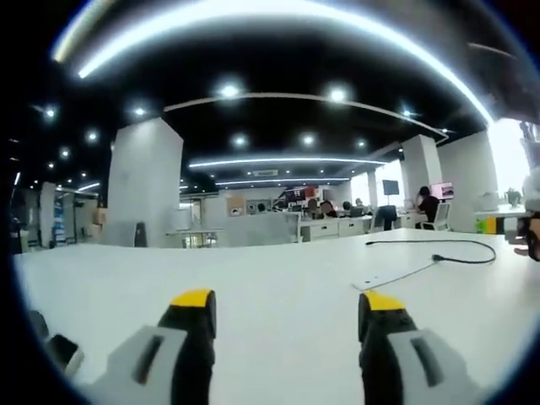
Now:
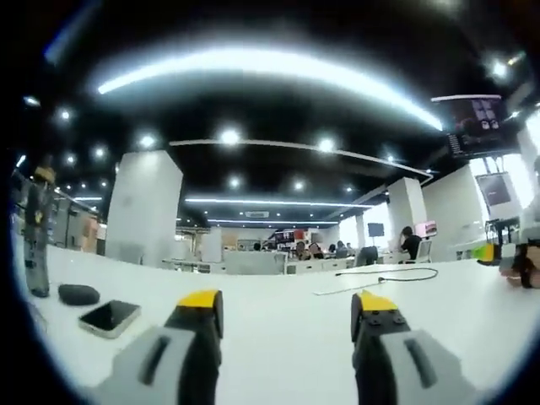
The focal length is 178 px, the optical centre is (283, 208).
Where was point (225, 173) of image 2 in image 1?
[227, 133]
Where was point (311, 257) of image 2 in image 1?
[325, 216]
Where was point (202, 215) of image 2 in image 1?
[209, 179]
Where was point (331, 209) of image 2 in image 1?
[342, 165]
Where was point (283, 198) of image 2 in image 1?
[292, 154]
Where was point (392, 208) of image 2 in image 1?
[407, 166]
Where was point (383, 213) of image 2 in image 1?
[397, 171]
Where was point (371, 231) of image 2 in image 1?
[386, 189]
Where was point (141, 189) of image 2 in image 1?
[137, 162]
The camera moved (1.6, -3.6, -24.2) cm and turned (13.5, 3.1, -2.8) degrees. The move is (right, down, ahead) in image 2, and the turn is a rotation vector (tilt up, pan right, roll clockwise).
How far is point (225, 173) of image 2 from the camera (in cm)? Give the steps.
In image 1: (227, 133)
Lens distortion: too large to triangulate
Depth ≈ 432.3 cm
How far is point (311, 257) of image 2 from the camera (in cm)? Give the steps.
In image 1: (325, 216)
Lens distortion: small
With the camera's turn undone = (325, 216) rotated by (-13.5, -3.1, 2.8) degrees = (315, 261)
Disparity in x = 315 - 311 = 4 px, too small to triangulate
Depth ≈ 416.7 cm
